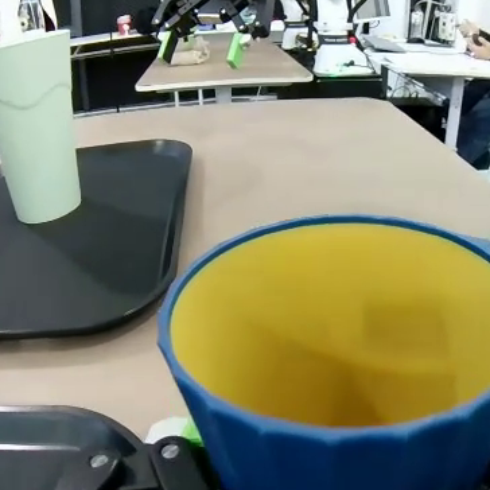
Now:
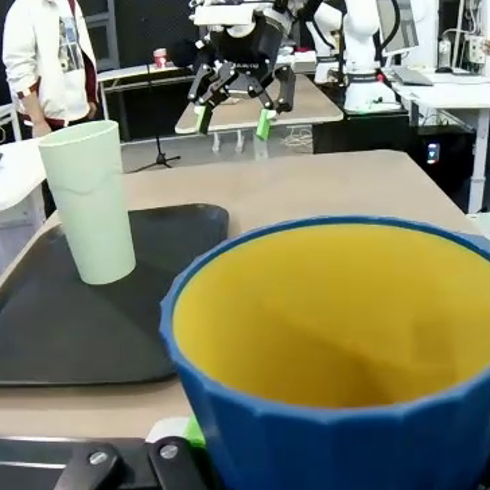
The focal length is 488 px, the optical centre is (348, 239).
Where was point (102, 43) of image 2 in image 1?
[66, 10]
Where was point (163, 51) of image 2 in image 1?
[127, 18]
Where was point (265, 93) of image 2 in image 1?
[239, 17]
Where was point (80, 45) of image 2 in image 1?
[41, 3]
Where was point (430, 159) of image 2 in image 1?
hidden
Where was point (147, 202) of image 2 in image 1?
[99, 139]
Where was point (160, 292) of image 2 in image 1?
[109, 230]
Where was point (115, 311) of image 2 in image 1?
[52, 251]
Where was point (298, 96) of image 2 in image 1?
[265, 56]
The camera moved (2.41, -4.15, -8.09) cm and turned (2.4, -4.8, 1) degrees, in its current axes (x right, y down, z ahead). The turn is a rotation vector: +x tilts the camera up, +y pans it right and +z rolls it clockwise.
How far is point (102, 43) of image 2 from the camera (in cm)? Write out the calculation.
Same point in image 1: (66, 10)
Lens distortion: too large to triangulate
Depth by eye ≈ 392.3 cm
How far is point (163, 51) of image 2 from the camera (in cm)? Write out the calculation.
Same point in image 1: (127, 18)
Lens distortion: too large to triangulate
Depth by eye ≈ 363.0 cm
